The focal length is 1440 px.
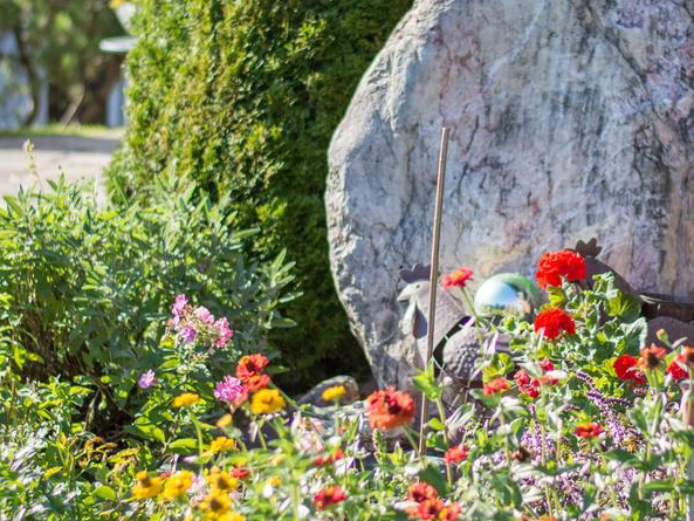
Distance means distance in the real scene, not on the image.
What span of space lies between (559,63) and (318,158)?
0.91 m

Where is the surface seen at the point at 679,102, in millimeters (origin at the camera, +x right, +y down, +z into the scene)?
(862, -410, 3723)

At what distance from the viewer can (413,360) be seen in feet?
13.0

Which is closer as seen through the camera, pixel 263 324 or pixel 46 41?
pixel 263 324

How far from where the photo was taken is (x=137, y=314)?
12.7 feet

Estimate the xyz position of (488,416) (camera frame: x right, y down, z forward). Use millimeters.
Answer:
(353, 388, 3582)

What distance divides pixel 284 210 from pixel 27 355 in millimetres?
971

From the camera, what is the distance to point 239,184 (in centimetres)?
453

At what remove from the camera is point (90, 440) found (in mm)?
3401

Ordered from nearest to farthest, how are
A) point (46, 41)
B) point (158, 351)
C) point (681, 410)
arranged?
point (681, 410) < point (158, 351) < point (46, 41)

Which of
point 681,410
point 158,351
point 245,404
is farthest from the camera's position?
point 158,351

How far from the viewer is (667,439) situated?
239 cm

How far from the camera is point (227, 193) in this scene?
4401mm

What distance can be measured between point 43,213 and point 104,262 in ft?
0.79

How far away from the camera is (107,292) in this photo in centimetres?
384

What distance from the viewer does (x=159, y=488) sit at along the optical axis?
2.44 m

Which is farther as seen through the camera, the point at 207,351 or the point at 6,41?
the point at 6,41

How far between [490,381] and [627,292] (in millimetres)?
798

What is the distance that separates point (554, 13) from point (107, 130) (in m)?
9.23

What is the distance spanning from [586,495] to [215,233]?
6.35ft

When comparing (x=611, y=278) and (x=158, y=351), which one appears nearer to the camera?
(x=611, y=278)

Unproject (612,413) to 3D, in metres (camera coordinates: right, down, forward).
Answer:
(0.52, 0.30, 2.81)

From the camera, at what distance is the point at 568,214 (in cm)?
383
